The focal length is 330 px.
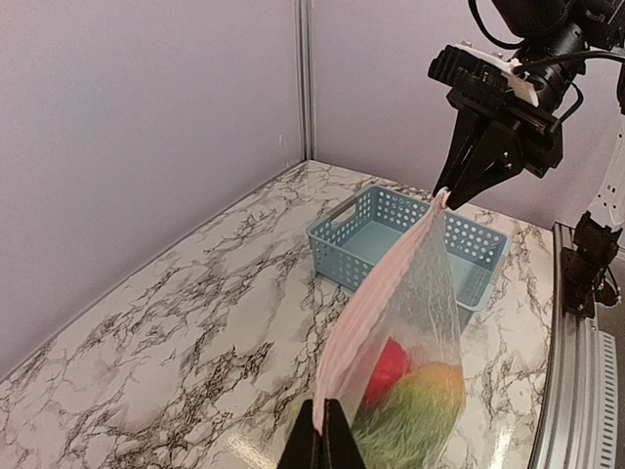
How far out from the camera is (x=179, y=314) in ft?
1.616

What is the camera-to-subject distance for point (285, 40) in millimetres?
749

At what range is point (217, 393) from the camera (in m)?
0.384

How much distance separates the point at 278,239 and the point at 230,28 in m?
0.473

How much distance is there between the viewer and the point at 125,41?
0.424m

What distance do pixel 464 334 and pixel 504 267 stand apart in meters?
0.202

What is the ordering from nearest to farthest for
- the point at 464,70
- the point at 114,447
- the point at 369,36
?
the point at 464,70 → the point at 114,447 → the point at 369,36

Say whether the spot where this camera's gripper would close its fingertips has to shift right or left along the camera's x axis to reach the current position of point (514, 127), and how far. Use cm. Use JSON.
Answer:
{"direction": "right", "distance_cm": 13.9}

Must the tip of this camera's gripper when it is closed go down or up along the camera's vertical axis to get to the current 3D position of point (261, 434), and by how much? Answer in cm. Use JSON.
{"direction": "down", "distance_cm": 17.5}

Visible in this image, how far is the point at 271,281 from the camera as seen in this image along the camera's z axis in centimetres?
55.1

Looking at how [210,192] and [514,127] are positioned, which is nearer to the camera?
[514,127]

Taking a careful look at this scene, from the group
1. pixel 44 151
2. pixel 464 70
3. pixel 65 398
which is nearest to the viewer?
pixel 464 70

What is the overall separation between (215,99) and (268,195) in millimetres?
265

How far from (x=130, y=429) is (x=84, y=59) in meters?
0.549

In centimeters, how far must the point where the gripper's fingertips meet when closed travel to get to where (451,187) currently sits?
21.6

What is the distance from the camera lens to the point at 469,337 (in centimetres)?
44.0

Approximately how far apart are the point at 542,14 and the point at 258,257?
0.557 metres

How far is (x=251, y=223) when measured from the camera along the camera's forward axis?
2.281ft

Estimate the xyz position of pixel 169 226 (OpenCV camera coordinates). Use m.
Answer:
(-0.314, -0.031, 0.647)

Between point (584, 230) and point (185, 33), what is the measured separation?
81.4 cm

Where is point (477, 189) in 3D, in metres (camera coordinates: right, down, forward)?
(0.129, -0.042, 0.245)

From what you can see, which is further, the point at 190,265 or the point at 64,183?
the point at 190,265

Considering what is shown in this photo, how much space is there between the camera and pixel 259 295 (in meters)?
0.526

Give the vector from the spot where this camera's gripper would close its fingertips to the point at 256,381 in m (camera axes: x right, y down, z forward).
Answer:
(-0.082, 0.131, 0.308)

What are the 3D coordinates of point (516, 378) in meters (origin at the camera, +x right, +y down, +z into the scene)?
(0.274, 0.191, 0.374)

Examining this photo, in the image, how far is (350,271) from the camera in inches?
19.73

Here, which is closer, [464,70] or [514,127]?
[464,70]
